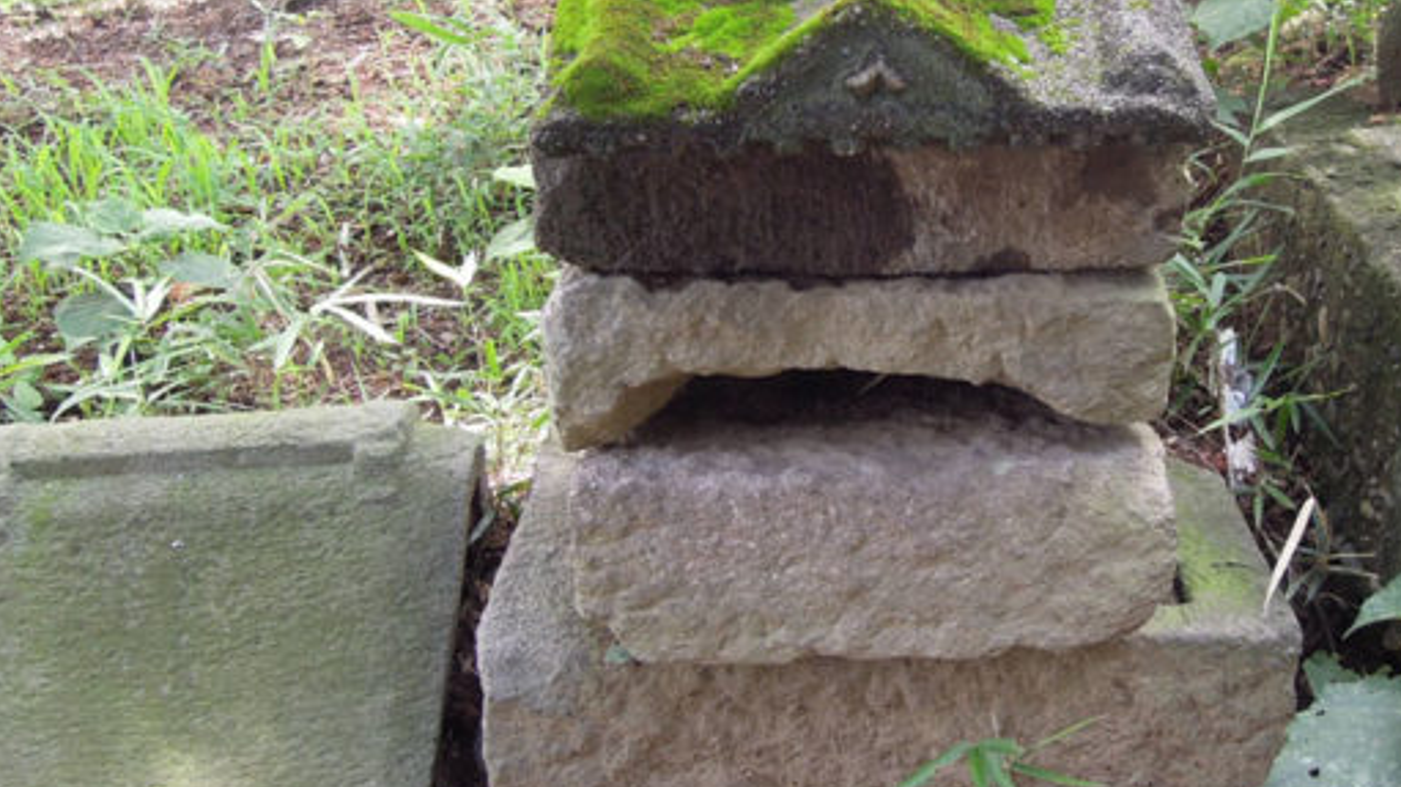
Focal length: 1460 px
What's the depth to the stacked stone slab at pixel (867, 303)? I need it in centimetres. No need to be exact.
around 82 cm
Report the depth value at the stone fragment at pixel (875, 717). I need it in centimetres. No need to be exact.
around 95 cm
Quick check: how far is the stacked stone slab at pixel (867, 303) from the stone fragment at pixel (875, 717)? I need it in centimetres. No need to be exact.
around 30 cm
